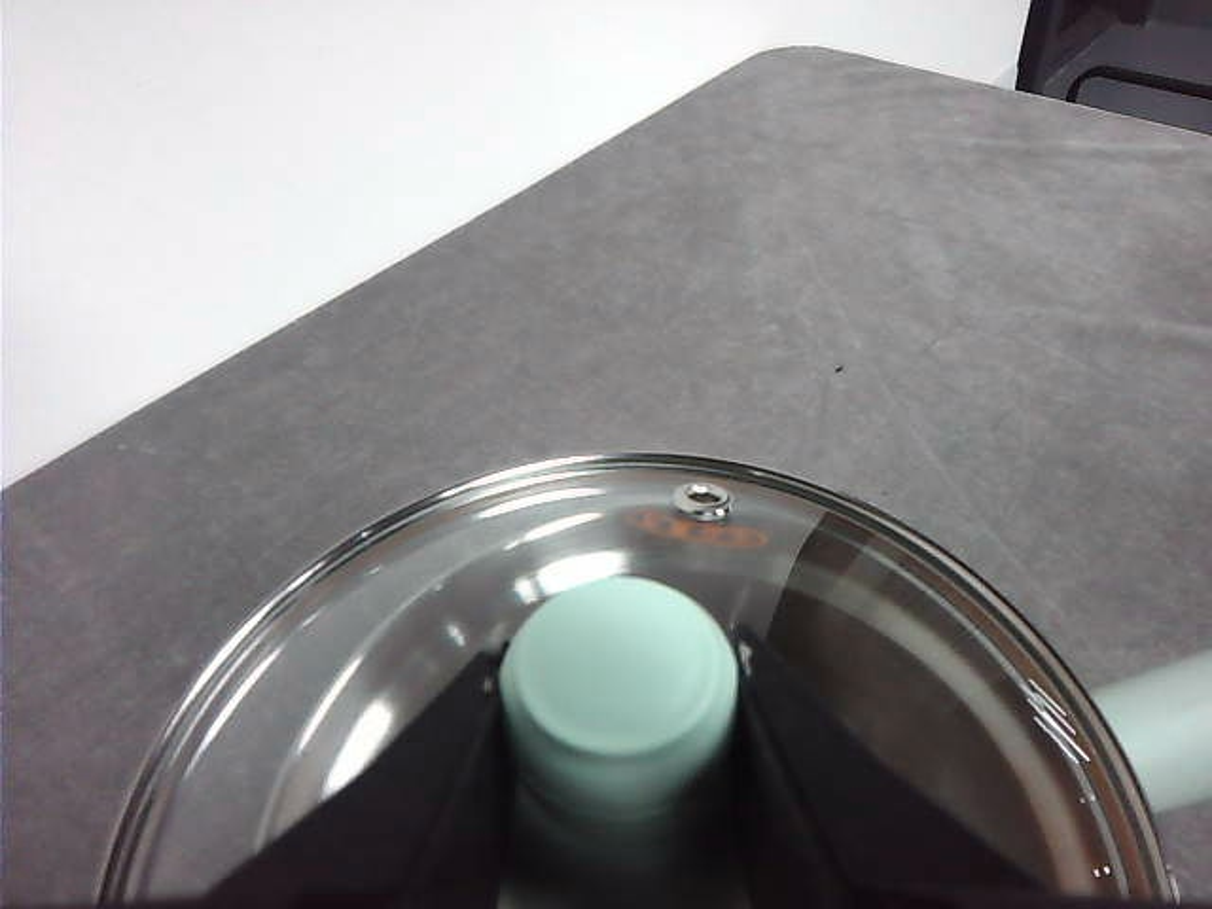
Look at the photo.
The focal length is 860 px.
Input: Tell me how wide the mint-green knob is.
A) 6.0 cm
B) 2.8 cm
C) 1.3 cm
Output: B) 2.8 cm
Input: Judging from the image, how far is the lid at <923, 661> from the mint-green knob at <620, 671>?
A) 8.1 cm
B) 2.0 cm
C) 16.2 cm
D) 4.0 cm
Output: A) 8.1 cm
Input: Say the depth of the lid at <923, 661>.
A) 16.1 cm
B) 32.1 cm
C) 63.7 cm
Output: A) 16.1 cm
